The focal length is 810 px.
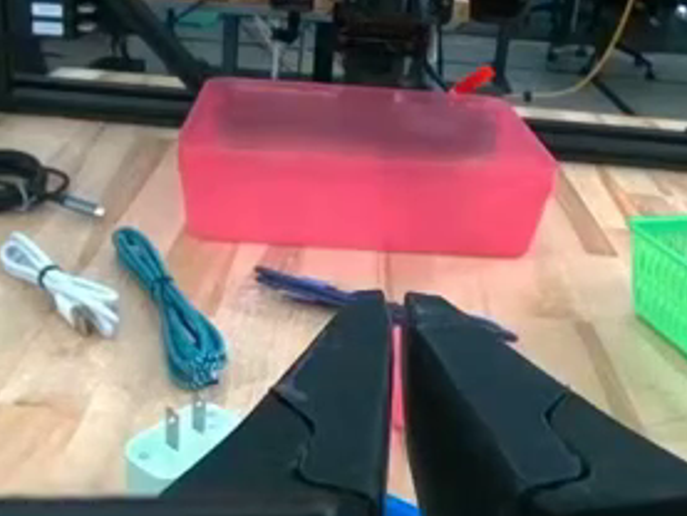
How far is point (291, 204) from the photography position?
0.534 metres

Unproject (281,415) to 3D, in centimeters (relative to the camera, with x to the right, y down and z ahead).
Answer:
(-0.5, 1.4, 7.2)

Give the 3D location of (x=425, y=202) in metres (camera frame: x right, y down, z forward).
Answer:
(0.054, -0.038, 0.537)

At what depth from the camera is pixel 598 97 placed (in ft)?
12.136

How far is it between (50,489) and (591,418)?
308 mm

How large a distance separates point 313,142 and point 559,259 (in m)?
0.220

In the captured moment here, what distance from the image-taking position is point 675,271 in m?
0.459

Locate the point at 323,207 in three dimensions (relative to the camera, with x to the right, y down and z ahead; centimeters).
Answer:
(-1.3, -3.5, 53.6)

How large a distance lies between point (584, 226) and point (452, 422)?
570 millimetres

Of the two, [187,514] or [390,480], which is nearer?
[187,514]

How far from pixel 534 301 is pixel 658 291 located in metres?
0.073

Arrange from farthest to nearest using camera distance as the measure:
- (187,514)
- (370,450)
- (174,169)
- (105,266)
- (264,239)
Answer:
(174,169) → (264,239) → (105,266) → (370,450) → (187,514)

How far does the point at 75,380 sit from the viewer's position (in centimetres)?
39.8

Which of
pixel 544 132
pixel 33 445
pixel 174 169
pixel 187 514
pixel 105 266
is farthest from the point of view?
pixel 544 132

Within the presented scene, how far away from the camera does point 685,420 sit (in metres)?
0.411

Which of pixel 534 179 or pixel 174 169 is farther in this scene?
pixel 174 169

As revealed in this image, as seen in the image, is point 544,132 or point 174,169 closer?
point 174,169

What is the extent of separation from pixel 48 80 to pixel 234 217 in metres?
0.360

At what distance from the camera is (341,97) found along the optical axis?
67.8 cm

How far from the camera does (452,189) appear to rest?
0.532 metres

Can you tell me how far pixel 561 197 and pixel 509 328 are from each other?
23.4 centimetres

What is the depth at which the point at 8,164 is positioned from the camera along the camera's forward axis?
59.8cm

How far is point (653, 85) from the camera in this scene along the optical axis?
13.166 ft
